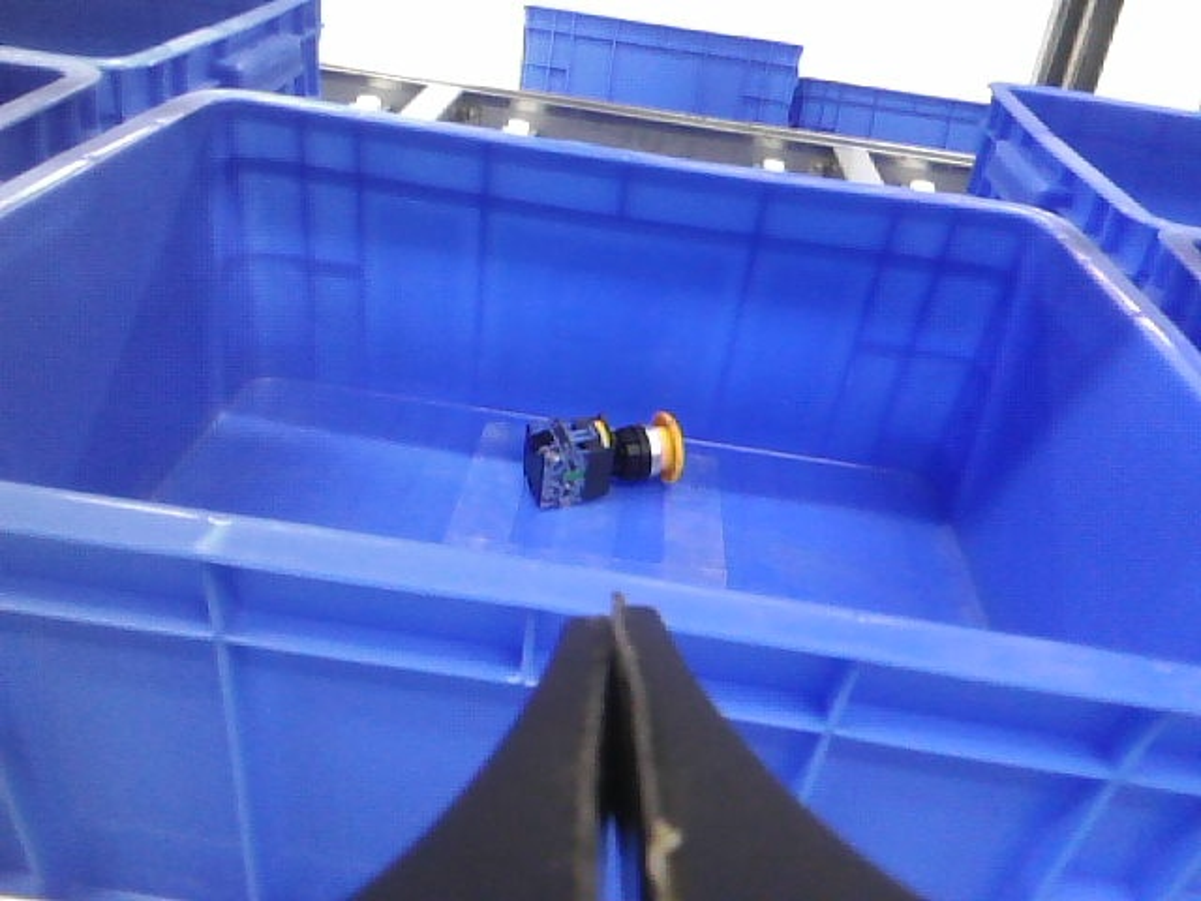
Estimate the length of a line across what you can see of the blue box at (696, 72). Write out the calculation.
Physical size ≈ 41.5 cm
Edges: (524, 47), (792, 86)
Apparent size = √((792 − 524)² + (86 − 47)²) = 271 px
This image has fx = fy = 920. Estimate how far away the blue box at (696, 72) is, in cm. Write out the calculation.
Depth = focal length × physical size / apparent size = 920 × 41.5 / 271 = 140.9 cm
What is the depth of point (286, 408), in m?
0.514
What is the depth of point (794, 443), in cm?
52.8
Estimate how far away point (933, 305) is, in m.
0.478
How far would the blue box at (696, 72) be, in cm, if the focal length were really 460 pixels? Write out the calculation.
Depth = focal length × physical size / apparent size = 460 × 41.5 / 271 = 70.4 cm
